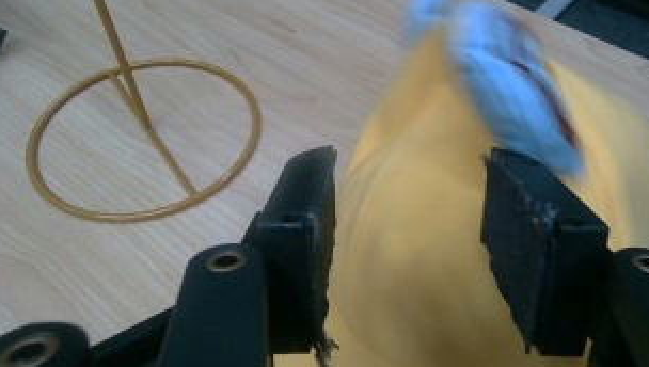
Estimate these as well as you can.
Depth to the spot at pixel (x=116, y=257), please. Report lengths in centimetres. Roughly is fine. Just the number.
29
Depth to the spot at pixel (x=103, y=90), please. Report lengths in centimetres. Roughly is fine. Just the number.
38
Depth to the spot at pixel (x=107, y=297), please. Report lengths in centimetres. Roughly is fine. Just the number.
27
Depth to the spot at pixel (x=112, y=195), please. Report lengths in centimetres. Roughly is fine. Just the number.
32
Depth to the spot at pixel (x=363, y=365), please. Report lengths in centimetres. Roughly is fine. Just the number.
24
